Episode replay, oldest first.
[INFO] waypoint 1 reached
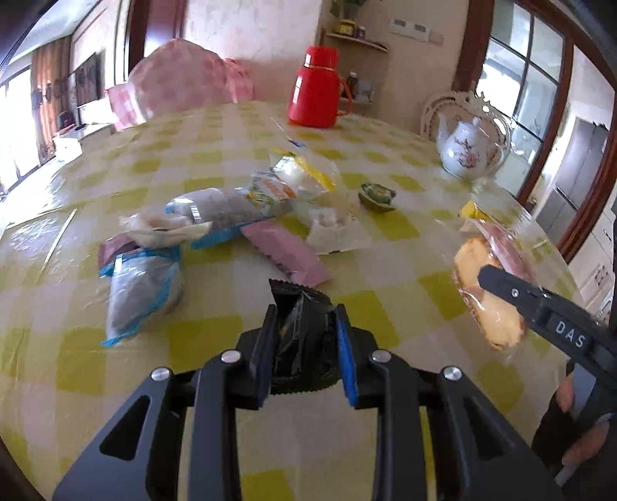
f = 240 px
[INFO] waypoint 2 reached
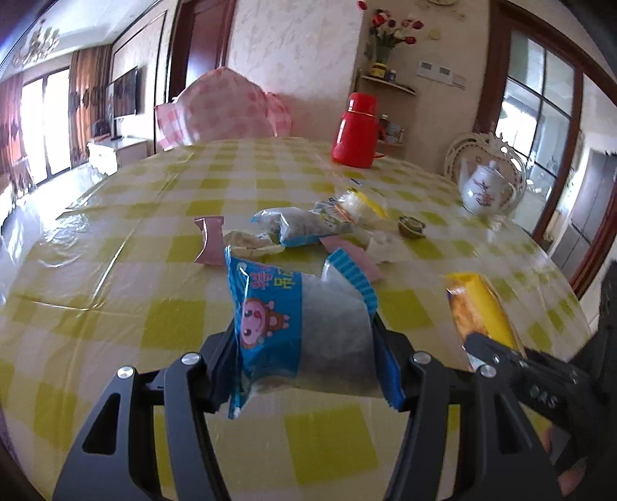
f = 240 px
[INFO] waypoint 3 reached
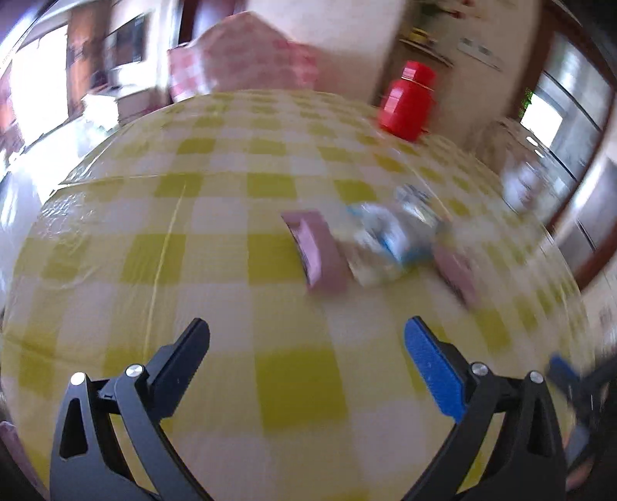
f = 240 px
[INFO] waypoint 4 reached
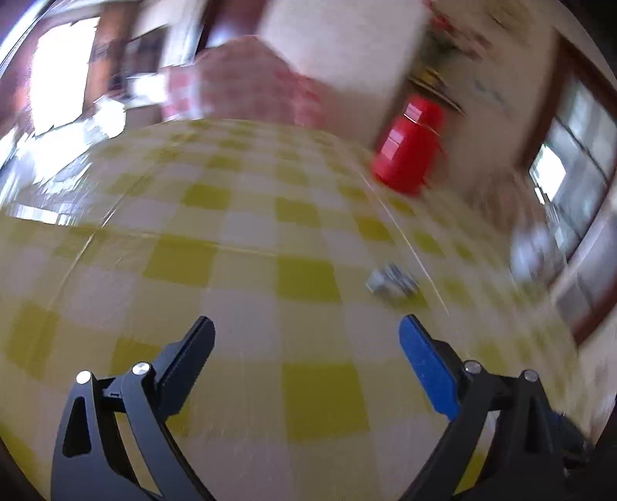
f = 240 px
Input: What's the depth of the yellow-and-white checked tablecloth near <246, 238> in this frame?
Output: 8.9in
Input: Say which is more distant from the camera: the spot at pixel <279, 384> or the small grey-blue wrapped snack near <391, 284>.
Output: the small grey-blue wrapped snack near <391, 284>
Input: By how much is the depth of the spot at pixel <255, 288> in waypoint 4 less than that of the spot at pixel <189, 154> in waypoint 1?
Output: 6.8in
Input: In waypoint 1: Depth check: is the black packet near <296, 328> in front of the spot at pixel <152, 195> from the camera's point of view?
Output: yes
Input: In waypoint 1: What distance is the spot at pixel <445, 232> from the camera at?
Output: 11.4in
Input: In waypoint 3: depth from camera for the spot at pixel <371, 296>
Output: 7.9in
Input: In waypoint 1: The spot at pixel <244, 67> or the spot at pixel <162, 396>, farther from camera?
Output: the spot at pixel <244, 67>
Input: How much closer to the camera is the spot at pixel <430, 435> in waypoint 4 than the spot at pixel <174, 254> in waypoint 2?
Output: 4.9in
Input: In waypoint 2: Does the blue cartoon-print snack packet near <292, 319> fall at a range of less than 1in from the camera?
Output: no
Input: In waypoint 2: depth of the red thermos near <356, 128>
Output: 24.5in
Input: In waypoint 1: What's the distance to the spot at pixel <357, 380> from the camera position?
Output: 2.8in
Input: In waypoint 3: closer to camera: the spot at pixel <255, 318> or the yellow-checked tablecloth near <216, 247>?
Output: the spot at pixel <255, 318>
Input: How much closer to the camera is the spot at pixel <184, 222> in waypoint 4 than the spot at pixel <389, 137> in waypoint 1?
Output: 15.9in
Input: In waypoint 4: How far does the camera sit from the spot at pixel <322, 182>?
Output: 15.7in
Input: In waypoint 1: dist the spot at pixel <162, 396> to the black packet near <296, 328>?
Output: 2.7in
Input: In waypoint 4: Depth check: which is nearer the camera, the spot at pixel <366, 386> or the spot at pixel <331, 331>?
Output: the spot at pixel <366, 386>
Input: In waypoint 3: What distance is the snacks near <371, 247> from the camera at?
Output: 8.2in
